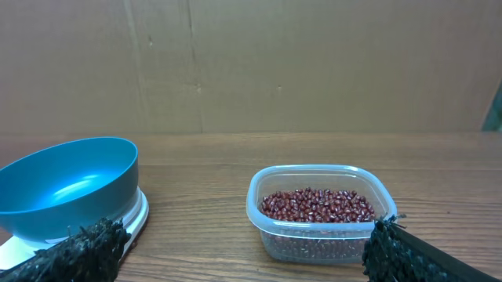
Question: If a spotlight crossed the photo starting at the left edge, would it light the white scale at (18, 249) after or before lighting the centre?
[A] after [B] before
Answer: B

Question: If the two vertical halves of the frame changed places, would the part of the bright blue bowl at (68, 185) be found to the left of the centre line?
[A] no [B] yes
Answer: A

